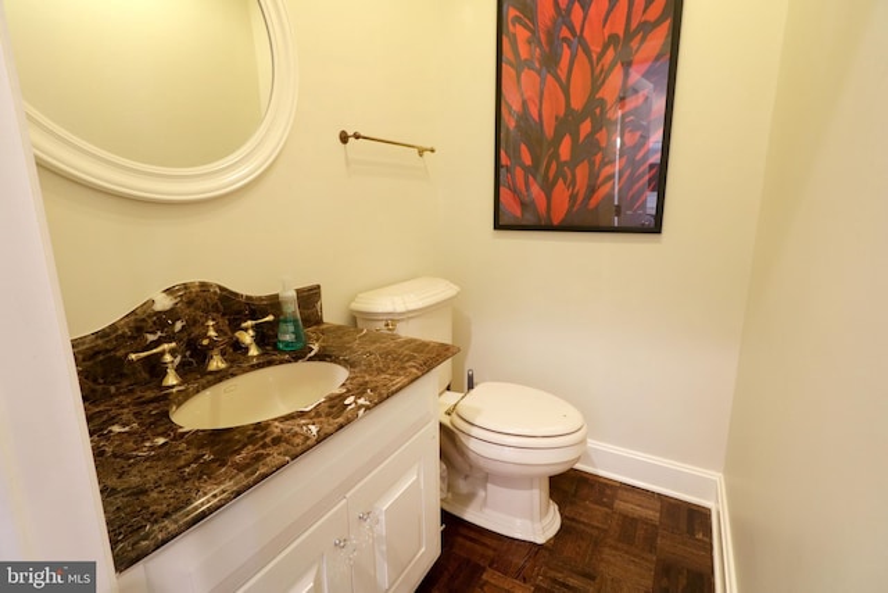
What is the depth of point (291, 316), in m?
1.167
